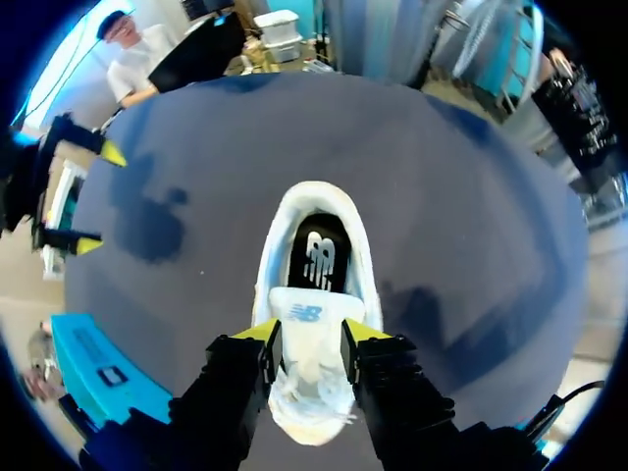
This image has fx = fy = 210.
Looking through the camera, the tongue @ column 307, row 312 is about 143 millimetres away.
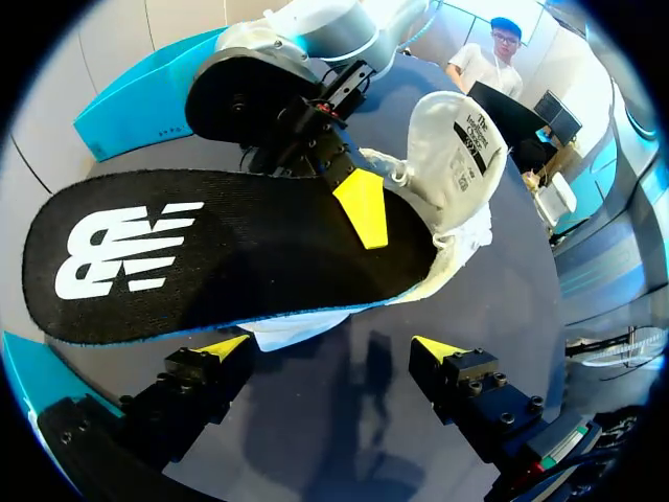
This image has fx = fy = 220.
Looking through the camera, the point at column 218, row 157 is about 251 millimetres away.
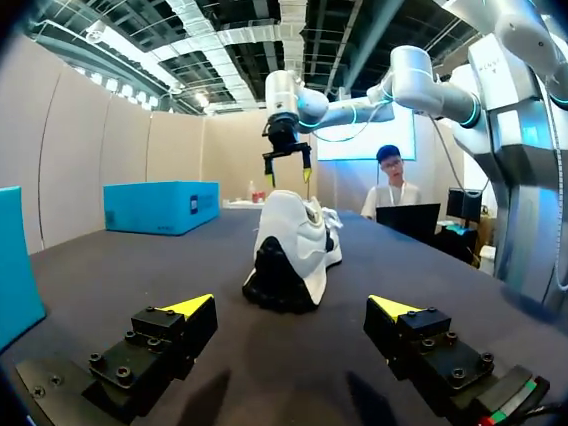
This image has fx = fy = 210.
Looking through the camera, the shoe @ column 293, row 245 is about 203 millimetres away.
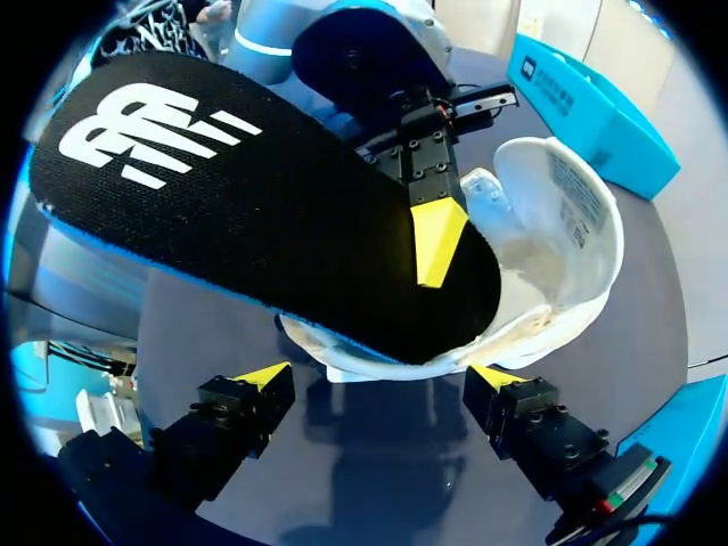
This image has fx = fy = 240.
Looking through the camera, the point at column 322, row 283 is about 66 millimetres away.
